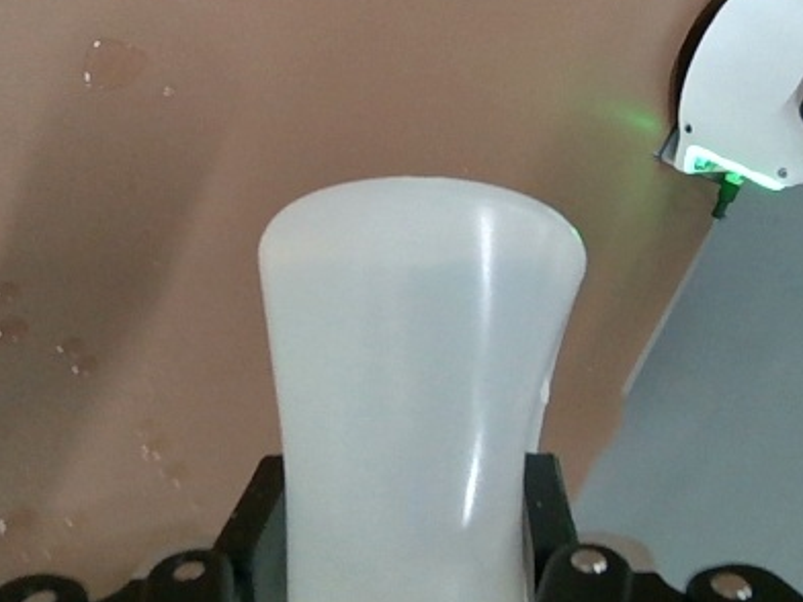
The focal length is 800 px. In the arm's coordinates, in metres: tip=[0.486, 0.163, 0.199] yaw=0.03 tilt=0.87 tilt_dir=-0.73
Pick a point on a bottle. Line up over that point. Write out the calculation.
Bottle: at (416, 381)
Spot straight below the gripper: (59, 108)
Offset right in the picture ~ 0.000 m
Offset up in the picture ~ 0.041 m (measured parallel to the ground, though from here the point appears below the landing spot)
Picture right, in the arm's axes = (cos(yaw), sin(yaw)) = (cos(0.03), sin(0.03)) = (1.000, 0.030)
Picture up, in the arm's axes = (-sin(yaw), cos(yaw)) = (-0.030, 1.000)
Move = offset right * picture right + offset up * picture up = 0.000 * (1.000, 0.030) + 0.041 * (-0.030, 1.000) = (-0.001, 0.041) m
Goal = tip + move = (0.486, 0.163) + (-0.001, 0.041) = (0.485, 0.204) m
Distance to move = sqrt((-0.001)**2 + 0.041**2) = 0.041 m
Lined up before moving (within 0.02 m)? 0.041 >= 0.02, so no
